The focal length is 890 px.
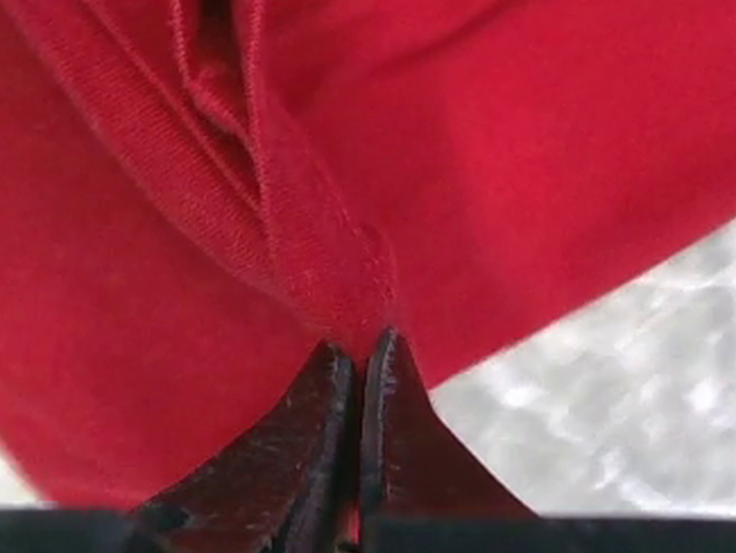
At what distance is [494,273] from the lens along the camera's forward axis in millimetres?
247

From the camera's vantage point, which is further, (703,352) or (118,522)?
(703,352)

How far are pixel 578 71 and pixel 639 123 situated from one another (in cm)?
2.3

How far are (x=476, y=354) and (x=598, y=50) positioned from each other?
0.297ft

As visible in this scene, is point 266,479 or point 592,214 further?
point 592,214

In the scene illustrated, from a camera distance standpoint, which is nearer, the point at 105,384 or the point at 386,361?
the point at 386,361

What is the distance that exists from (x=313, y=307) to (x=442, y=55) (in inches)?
4.25

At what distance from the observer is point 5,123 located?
21.5cm

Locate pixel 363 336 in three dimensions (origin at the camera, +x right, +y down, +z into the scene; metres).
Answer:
(-0.001, 0.009, 0.141)

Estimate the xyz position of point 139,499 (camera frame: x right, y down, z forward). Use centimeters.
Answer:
(-6.2, 6.1, 24.8)

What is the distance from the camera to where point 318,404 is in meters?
0.109

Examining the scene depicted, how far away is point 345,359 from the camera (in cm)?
12.9

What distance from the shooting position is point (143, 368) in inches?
9.27

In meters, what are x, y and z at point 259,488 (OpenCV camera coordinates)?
(-0.010, 0.020, 0.084)

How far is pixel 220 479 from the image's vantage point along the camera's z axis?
86mm

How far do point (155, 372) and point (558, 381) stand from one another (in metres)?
0.116

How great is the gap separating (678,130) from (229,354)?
136 millimetres

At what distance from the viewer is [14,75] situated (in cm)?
21.1

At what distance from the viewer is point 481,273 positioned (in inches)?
9.69

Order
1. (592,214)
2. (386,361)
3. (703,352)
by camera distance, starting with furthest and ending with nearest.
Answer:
(703,352)
(592,214)
(386,361)

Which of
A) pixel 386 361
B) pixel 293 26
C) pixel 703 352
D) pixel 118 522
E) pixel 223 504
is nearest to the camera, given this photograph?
pixel 118 522

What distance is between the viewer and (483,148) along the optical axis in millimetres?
238

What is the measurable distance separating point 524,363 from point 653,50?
95 millimetres
